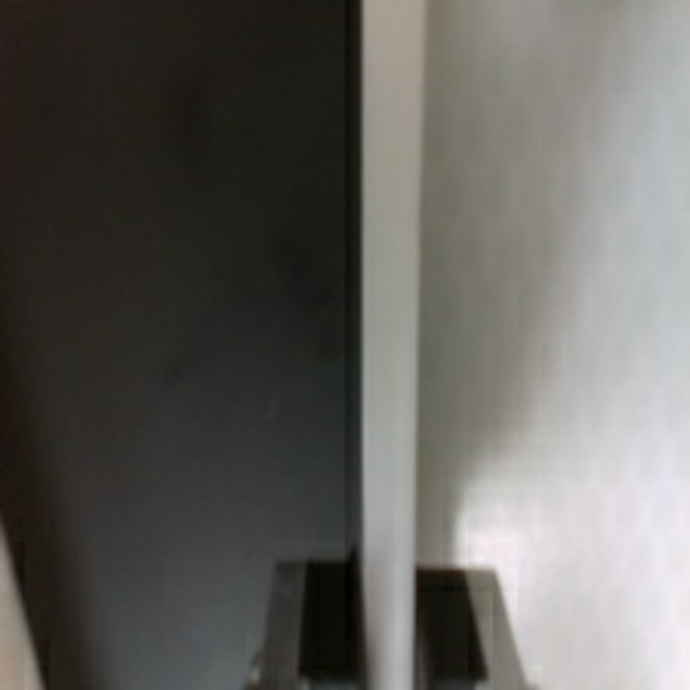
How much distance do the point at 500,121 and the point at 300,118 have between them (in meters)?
0.044

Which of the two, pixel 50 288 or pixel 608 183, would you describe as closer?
pixel 608 183

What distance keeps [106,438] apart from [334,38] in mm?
84

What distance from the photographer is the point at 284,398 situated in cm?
12.1

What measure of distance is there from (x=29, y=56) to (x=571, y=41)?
12.3 cm

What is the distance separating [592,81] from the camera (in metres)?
0.101

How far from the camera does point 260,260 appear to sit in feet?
0.382

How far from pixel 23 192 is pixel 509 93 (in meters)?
0.117

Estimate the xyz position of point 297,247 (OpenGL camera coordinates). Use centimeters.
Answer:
(-1.2, 1.2, -11.5)

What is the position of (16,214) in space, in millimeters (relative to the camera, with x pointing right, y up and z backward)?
(-83, 18, -122)

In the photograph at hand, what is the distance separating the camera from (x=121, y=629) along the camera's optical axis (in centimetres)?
13.9

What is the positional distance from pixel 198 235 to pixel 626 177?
9.6 cm

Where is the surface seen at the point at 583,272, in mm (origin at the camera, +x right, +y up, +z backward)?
(52, 8, -108)

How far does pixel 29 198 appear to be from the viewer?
0.121 m

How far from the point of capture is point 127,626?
0.138 metres

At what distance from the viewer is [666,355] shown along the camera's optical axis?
0.108m

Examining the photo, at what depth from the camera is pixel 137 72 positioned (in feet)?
0.372

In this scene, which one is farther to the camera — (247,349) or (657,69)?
(247,349)

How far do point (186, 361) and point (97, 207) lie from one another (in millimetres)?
30

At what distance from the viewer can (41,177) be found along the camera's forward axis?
12.0cm

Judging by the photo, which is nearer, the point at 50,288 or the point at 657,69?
the point at 657,69
